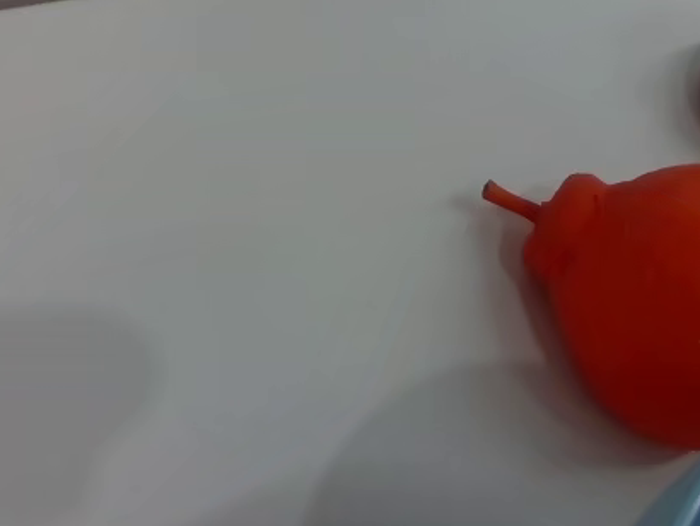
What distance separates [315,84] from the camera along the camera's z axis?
1.120ft

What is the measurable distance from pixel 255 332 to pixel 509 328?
8.0 cm

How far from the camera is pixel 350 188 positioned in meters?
0.325

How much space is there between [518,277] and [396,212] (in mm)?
43

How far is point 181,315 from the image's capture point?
0.931 feet

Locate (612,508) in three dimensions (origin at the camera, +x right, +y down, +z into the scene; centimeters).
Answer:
(7.4, 6.9, 30.0)

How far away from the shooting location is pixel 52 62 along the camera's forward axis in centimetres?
31.1

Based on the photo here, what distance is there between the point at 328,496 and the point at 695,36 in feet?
0.820

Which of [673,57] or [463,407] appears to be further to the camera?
[673,57]

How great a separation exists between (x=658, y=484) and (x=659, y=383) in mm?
42

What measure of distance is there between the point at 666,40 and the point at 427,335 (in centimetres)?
17.8

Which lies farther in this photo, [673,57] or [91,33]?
[673,57]

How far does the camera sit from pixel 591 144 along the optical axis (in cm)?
36.9

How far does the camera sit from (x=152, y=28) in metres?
0.330

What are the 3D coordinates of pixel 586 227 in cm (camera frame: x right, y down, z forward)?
(6.8, -1.0, 30.4)

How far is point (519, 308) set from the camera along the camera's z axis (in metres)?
0.324

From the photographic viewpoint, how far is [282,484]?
270 millimetres

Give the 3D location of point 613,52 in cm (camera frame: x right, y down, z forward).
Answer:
(9.8, -7.9, 39.7)

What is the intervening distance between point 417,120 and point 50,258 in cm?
13.3

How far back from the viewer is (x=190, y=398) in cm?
27.3
